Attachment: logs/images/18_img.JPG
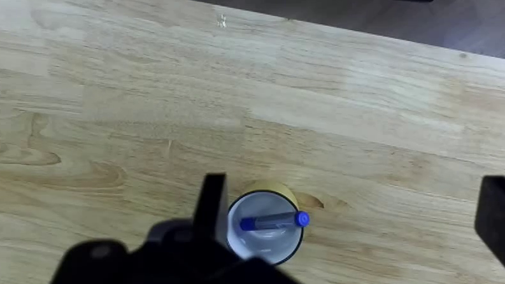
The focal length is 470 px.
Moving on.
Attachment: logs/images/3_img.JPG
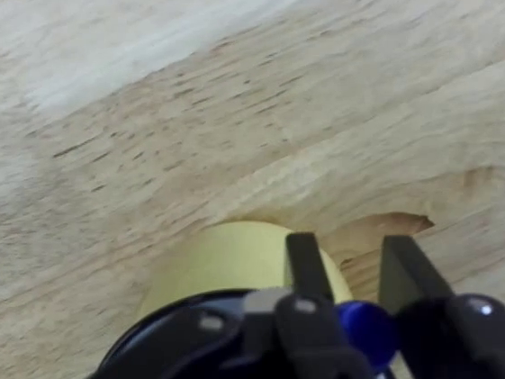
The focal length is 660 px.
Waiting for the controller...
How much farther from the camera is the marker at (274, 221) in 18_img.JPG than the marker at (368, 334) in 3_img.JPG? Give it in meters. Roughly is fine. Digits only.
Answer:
0.41
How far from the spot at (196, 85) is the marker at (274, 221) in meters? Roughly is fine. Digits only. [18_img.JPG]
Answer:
0.21
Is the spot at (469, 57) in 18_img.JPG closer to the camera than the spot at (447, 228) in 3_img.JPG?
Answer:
No.
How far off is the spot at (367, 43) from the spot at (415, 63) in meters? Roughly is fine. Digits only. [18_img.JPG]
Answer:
0.07
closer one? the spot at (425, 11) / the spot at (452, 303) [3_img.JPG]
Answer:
spot at (452, 303)
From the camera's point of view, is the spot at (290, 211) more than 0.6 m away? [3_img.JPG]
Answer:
No.
